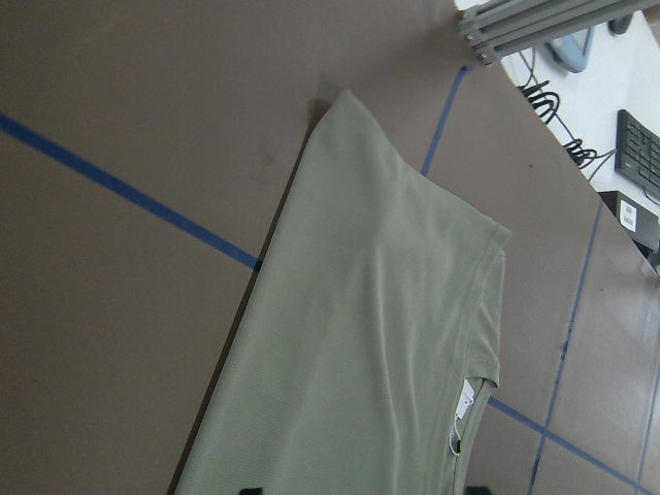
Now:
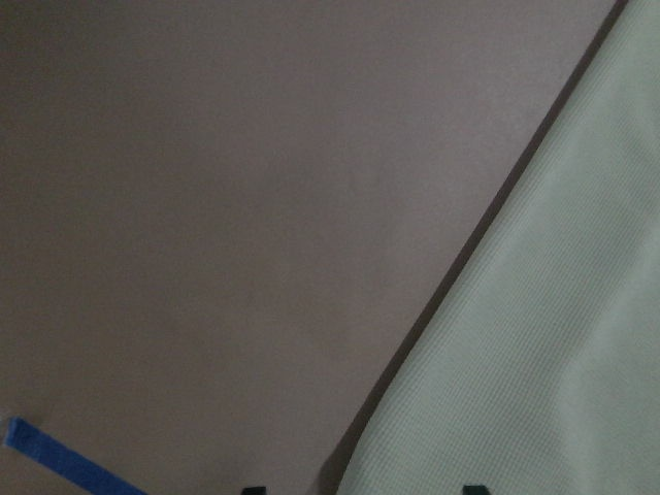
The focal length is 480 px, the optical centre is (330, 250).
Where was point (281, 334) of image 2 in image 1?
out of view
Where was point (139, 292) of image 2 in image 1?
out of view
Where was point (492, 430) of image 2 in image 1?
out of view
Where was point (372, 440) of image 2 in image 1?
out of view
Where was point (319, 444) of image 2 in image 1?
out of view
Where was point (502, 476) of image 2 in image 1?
out of view
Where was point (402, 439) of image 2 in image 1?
out of view
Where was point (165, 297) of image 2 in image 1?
out of view
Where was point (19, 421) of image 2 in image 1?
out of view
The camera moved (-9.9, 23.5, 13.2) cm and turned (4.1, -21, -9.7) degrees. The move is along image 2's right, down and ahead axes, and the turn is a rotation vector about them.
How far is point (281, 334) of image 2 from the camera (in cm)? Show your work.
Match in image 1: out of view, so can't triangulate
Estimated depth ≈ 20.6 cm
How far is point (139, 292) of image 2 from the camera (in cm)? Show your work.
Match in image 1: out of view, so can't triangulate
Estimated depth ≈ 18.8 cm
